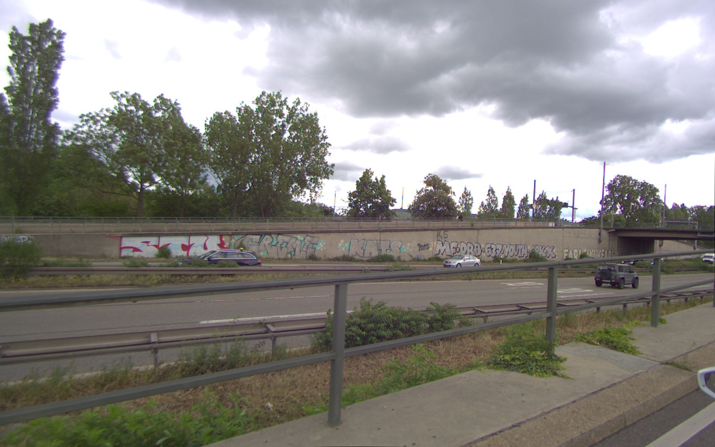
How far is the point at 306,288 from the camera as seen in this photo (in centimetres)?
1732

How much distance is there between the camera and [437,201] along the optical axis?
5805cm

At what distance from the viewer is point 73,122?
117ft

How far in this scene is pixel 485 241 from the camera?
1994 inches

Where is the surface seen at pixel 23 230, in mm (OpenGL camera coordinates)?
(-27654, -295, -30082)

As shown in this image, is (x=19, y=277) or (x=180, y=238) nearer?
(x=19, y=277)

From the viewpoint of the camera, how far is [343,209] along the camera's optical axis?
60.0m

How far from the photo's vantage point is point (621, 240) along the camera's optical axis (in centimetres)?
7488

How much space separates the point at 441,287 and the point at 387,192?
33.6 m

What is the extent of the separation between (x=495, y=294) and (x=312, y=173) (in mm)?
35918

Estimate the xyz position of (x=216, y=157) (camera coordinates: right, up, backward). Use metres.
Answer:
(-14.27, 6.54, -36.44)

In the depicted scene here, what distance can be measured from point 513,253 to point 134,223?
48.3m

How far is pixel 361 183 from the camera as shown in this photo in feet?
170

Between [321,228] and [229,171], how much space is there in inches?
530

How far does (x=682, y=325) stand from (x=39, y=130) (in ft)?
157

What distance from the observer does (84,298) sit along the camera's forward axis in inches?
493

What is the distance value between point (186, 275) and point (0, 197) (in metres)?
37.9

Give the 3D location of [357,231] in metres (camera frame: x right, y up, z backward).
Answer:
(-0.26, -0.55, -39.22)

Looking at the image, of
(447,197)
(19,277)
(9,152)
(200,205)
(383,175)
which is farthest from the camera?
(447,197)

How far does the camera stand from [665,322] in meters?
5.32

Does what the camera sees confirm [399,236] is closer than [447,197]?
Yes

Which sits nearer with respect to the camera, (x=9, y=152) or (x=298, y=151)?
(x=9, y=152)

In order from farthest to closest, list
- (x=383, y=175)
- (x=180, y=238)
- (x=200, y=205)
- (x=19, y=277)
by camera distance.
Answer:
(x=383, y=175)
(x=200, y=205)
(x=180, y=238)
(x=19, y=277)
